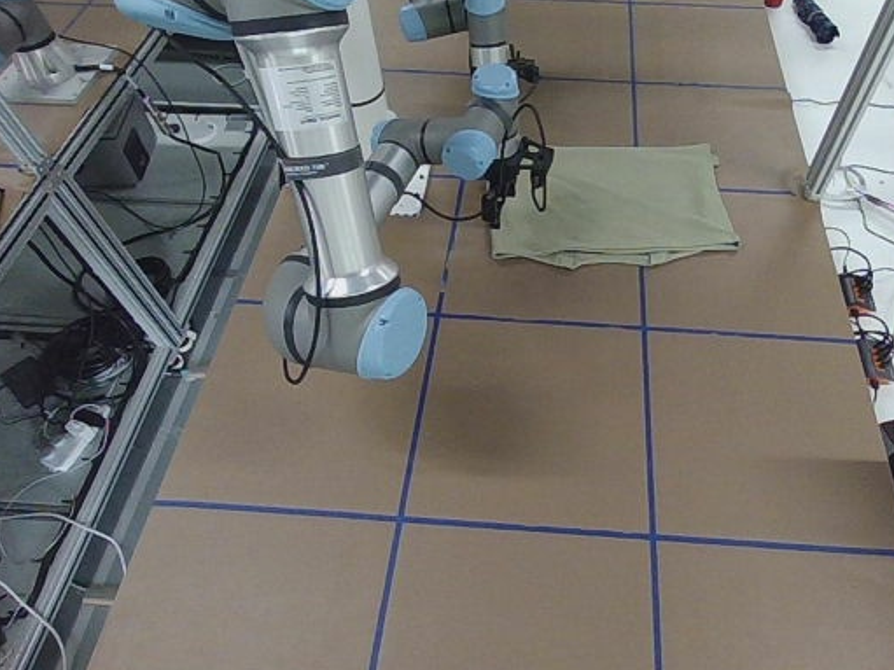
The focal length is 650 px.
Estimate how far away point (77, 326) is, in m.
2.090
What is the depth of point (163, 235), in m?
2.362
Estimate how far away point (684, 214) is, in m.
1.408
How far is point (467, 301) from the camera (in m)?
1.271
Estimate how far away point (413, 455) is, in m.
1.087
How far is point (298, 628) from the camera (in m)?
0.930
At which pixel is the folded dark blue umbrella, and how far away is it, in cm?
(807, 9), 204.1 cm
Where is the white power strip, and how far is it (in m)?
(76, 439), 1.862 m
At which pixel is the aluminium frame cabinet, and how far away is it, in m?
(104, 275), 1.801 m
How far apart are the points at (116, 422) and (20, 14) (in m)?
1.092
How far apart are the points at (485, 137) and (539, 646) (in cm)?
76.0
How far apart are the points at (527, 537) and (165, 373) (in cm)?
160.0
